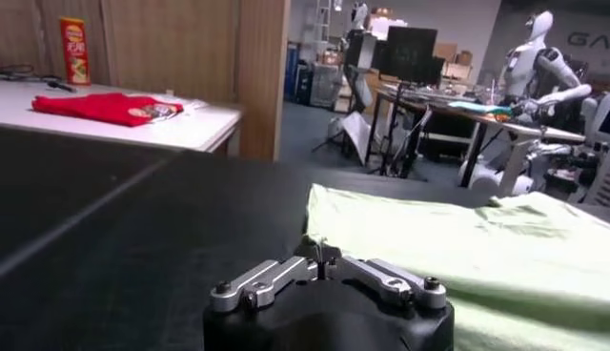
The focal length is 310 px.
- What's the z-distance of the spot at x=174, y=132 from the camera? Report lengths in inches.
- About 27.8 in.
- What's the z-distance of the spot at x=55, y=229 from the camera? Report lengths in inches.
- About 12.6 in.
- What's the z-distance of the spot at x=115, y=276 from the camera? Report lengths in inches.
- About 10.7 in.
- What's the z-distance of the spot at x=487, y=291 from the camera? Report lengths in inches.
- About 10.9 in.
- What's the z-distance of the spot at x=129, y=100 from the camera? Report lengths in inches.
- About 32.0 in.
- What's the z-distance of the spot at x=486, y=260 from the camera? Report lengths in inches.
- About 13.0 in.
